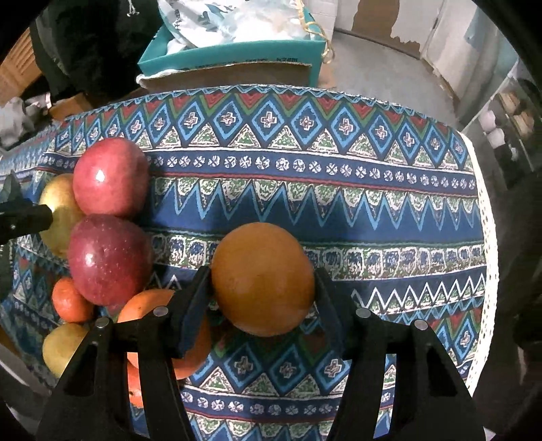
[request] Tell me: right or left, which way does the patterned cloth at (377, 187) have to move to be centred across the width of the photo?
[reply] Left
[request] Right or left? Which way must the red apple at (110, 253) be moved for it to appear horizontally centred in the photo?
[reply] Right
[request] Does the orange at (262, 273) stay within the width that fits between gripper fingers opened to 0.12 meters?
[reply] Yes
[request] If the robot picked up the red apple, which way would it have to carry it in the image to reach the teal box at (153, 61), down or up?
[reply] Up
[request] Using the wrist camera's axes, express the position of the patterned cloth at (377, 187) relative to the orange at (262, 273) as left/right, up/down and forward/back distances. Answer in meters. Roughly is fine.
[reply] Right: 0.10 meters / up: 0.05 meters / forward: 0.07 meters
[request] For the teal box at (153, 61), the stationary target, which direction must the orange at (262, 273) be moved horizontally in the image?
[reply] Left
